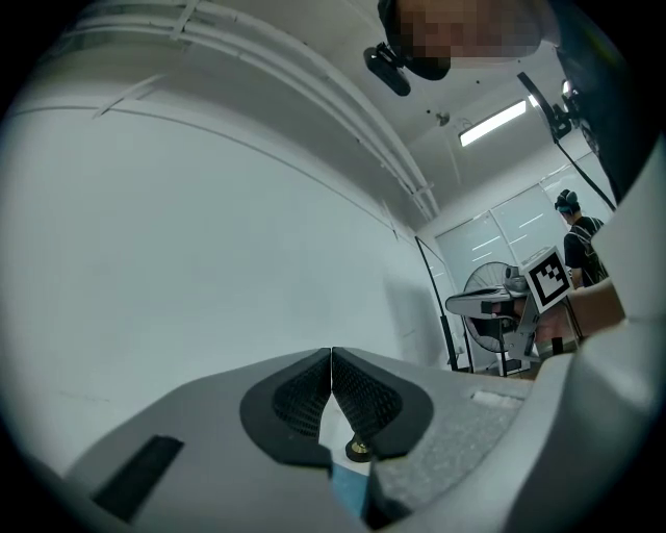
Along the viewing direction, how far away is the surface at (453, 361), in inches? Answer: Its depth is about 27.7 in.
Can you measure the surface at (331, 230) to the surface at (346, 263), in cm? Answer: approx 21.4 cm
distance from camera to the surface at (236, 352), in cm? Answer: Somewhere near 36.9 cm.
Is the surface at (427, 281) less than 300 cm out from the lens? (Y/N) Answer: Y
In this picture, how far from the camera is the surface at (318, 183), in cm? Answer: About 104.5 cm from the camera.
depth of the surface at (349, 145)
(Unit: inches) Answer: Somewhere near 80.3 in.
